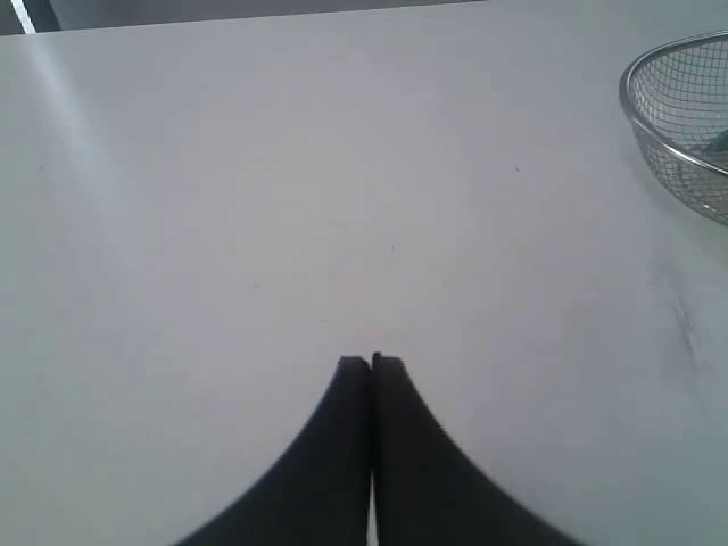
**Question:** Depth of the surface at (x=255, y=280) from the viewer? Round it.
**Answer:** 33 cm.

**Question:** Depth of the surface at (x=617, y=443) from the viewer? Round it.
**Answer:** 24 cm.

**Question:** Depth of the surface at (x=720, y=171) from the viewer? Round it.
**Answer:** 29 cm.

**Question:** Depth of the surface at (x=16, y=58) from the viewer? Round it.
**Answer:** 61 cm.

